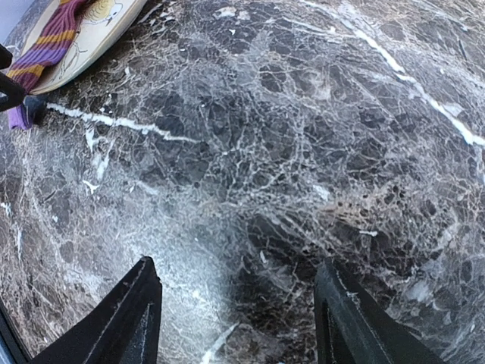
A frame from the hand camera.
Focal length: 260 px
**The round beige plate @ (108,18) sideways from the fingers: how far?
A) right: 11.4 cm
B) left: 11.4 cm**
B) left: 11.4 cm

**how far ahead of the gripper tips is the round beige plate @ (108,18) along its axis
A) 17.7 cm
B) 8.4 cm
C) 1.9 cm
D) 4.0 cm**
A) 17.7 cm

